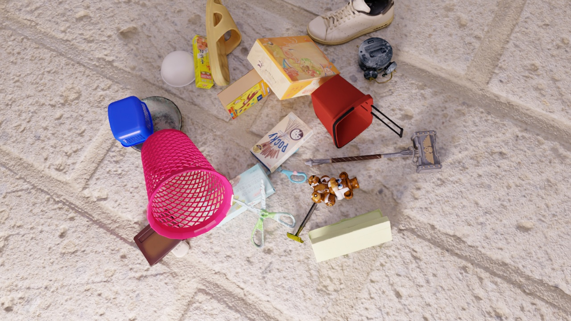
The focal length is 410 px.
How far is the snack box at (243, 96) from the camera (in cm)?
105.4
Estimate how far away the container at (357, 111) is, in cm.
98.1
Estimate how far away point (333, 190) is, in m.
0.95
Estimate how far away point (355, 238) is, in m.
0.92
